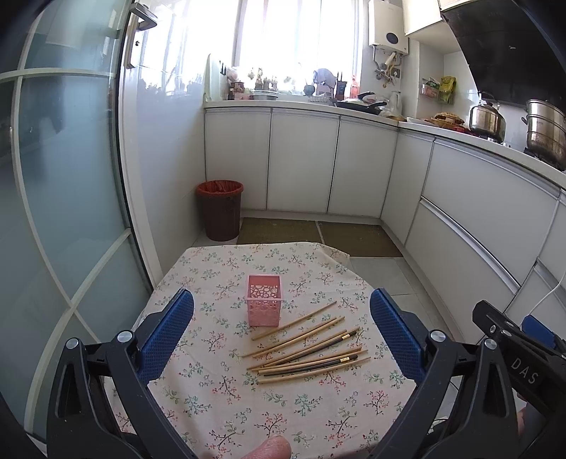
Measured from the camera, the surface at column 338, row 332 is 44.9 centimetres away.
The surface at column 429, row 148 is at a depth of 85.3 centimetres.
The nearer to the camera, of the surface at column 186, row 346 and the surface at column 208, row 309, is the surface at column 186, row 346.
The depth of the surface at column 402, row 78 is 132.7 centimetres.
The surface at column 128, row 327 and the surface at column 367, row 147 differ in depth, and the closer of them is the surface at column 128, row 327.
